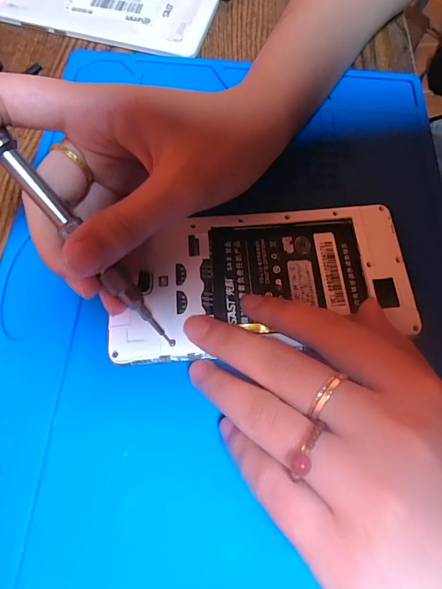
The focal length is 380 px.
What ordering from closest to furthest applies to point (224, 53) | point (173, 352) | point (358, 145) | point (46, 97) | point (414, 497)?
point (414, 497) < point (46, 97) < point (173, 352) < point (358, 145) < point (224, 53)

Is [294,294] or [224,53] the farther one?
[224,53]

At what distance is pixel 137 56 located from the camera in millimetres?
236

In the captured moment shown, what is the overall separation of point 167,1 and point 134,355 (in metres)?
0.245

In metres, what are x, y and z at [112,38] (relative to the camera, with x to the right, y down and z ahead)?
(-0.073, -0.172, 0.242)

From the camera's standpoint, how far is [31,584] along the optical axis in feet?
0.504

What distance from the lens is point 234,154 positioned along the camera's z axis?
14.9 cm

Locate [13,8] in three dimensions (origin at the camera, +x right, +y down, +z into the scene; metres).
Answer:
(-0.141, -0.195, 0.245)

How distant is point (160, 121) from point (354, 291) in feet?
0.383

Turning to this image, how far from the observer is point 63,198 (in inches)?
6.03

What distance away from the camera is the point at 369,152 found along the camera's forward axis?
21.9 centimetres

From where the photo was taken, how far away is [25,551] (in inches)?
6.14

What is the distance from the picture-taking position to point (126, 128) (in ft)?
0.453

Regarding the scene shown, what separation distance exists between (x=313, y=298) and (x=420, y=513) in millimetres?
94

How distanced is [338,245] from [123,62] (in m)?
0.182

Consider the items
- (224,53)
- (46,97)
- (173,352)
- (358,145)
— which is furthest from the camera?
(224,53)

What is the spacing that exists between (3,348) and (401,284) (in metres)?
0.184

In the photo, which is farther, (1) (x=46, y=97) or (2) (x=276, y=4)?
(2) (x=276, y=4)

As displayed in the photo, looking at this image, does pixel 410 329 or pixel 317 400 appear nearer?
pixel 317 400

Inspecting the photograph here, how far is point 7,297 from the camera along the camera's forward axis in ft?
0.610

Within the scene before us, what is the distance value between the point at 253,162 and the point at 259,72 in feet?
0.166

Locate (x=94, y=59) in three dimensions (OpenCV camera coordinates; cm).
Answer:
(-8.2, -15.4, 23.6)

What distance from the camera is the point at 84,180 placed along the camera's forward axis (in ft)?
0.513
